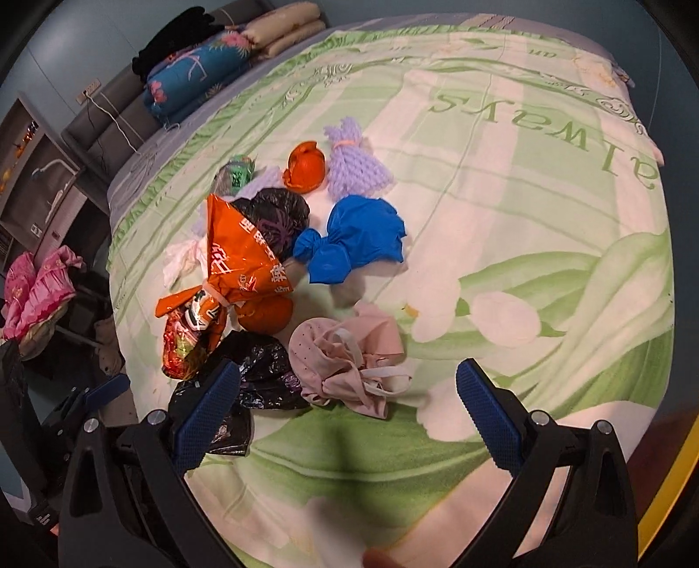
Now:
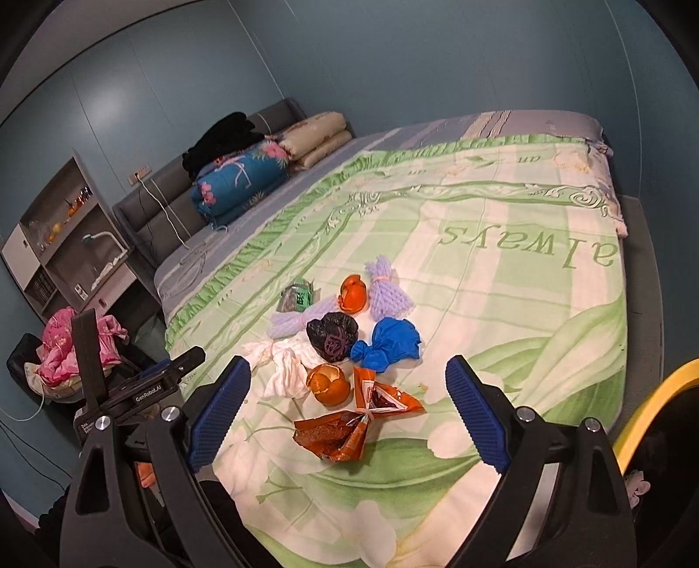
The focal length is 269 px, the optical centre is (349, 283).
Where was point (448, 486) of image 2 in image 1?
[446, 487]
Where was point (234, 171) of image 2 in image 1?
[188, 64]
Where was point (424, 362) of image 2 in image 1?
[411, 270]
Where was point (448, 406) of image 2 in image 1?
[453, 350]
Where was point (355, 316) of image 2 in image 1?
[307, 196]
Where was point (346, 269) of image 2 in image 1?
[301, 141]
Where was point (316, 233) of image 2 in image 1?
[270, 109]
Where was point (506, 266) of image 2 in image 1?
[528, 148]
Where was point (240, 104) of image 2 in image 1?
[201, 2]
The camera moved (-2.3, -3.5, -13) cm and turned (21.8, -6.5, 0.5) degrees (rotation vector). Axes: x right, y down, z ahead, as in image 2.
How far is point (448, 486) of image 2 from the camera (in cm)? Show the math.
Match in image 1: (446, 487)
Lens distortion: too large to triangulate
Depth by eye: about 18.8 cm
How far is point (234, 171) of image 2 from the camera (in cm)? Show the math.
Match in image 1: (188, 64)
Lens distortion: too large to triangulate
Depth by eye: about 136.2 cm
